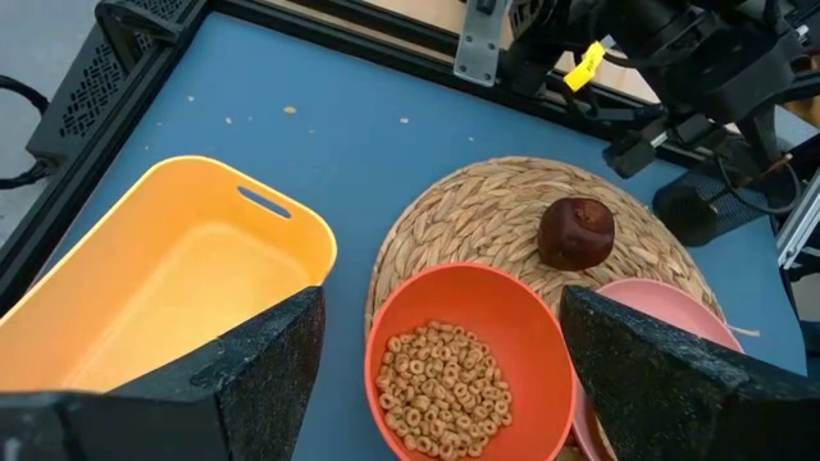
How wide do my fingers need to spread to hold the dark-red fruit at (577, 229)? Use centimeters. 6.2 centimeters
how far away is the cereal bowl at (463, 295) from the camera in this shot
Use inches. 13.0 inches
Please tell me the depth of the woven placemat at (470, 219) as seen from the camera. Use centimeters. 41.3 centimeters
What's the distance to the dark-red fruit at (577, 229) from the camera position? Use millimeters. 345 millimeters
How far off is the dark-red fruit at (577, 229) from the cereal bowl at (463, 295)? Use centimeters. 11.1 centimeters
